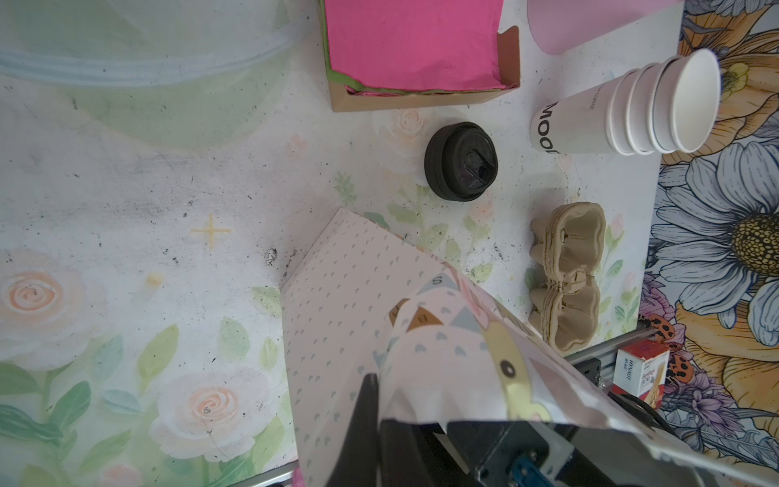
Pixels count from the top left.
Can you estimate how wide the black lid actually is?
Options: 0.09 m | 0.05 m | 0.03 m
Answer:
0.09 m
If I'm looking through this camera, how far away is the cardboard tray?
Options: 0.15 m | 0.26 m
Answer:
0.26 m
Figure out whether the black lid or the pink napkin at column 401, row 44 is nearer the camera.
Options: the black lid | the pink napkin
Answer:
the pink napkin
